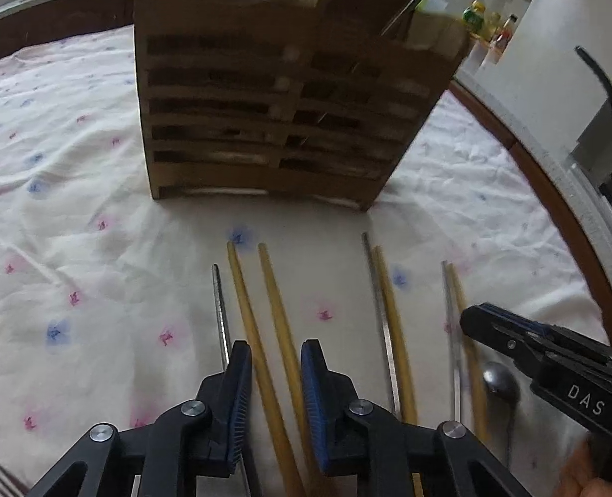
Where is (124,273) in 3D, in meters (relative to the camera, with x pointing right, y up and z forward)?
(-0.087, -0.011, 0.129)

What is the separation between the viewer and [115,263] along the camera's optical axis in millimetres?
130

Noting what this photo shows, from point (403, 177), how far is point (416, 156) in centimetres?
4.9

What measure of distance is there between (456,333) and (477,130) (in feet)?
1.208

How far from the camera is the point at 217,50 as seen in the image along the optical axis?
10.2 centimetres

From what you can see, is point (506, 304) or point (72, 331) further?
point (506, 304)

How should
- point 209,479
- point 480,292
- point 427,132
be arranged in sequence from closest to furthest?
point 209,479, point 480,292, point 427,132

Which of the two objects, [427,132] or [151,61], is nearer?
[151,61]

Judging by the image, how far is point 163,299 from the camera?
128 mm

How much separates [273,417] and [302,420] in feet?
0.042

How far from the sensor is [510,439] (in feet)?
0.447

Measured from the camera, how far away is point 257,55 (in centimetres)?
10.8

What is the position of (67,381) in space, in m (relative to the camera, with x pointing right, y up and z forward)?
(-0.100, -0.055, 0.092)

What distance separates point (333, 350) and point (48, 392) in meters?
0.135

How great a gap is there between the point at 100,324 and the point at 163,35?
0.415 feet

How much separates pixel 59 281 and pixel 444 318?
0.714 feet

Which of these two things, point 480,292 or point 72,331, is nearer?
point 72,331

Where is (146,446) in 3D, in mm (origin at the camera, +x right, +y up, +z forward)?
(-38, -48, 56)

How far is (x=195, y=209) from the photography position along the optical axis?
0.162 meters

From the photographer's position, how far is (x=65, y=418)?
8.2 cm

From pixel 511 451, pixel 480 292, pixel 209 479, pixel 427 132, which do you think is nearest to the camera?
pixel 209 479

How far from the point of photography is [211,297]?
0.137 metres

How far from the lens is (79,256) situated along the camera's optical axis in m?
0.125
